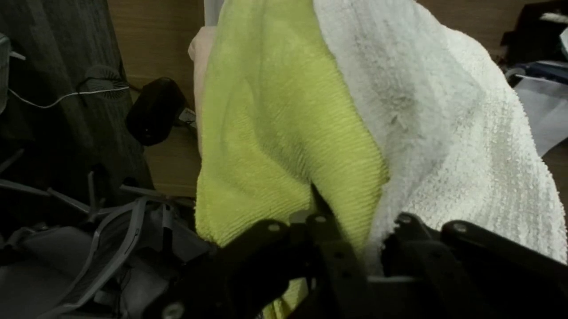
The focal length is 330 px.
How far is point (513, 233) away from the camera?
0.145 metres

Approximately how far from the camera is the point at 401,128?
0.118 meters

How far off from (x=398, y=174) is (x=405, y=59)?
1.69 inches

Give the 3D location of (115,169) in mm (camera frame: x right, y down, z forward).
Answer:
(-1241, 62, 2380)

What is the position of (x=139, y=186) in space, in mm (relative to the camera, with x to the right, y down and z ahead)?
(-1104, 193, 2472)

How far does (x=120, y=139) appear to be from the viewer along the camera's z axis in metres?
2.177

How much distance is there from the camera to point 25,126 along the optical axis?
2.135 metres

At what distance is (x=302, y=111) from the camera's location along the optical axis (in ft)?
0.426

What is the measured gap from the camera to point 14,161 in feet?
7.702

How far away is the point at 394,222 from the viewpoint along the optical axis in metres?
0.124

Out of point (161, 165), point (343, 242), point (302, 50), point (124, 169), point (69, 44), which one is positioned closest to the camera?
point (343, 242)

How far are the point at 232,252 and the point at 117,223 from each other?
75.00 inches

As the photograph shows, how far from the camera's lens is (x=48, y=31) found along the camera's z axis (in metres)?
1.703

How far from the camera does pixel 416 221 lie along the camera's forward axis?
12.7 centimetres

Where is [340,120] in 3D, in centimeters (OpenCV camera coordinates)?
(2.1, -1.6, 12.4)

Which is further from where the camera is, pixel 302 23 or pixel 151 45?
pixel 151 45

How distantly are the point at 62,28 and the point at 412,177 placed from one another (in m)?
2.093

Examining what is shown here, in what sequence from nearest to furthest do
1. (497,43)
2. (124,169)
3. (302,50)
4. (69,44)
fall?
(302,50) < (497,43) < (69,44) < (124,169)

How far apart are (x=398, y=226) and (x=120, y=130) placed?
7.542ft

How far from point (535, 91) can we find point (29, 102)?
8.225ft

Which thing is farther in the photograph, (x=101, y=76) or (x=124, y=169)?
(x=124, y=169)

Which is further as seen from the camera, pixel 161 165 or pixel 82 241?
pixel 82 241

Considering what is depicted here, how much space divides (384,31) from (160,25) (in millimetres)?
841
